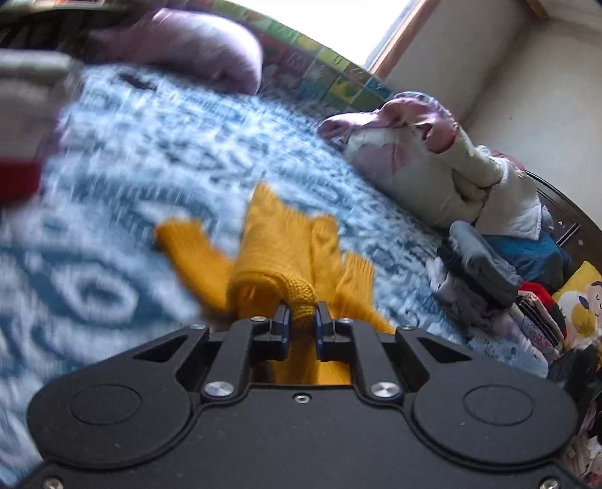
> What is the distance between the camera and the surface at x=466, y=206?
92.9 cm
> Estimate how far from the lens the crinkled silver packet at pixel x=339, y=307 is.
not in view
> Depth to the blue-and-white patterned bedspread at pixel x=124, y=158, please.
37.4 cm
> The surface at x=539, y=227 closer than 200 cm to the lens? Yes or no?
yes
